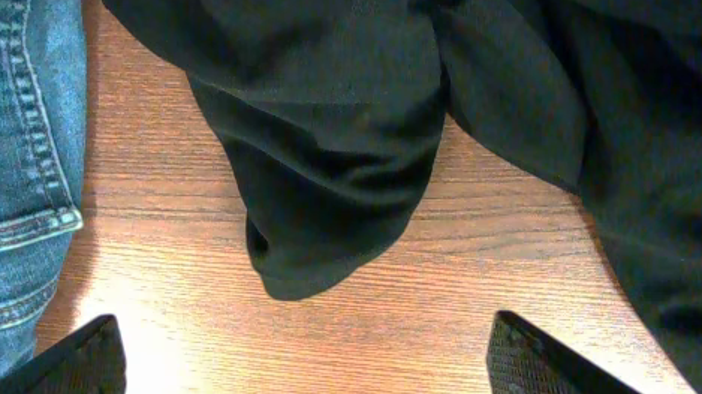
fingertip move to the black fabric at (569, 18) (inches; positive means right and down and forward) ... (4, -2, 5)
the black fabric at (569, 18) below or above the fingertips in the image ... above
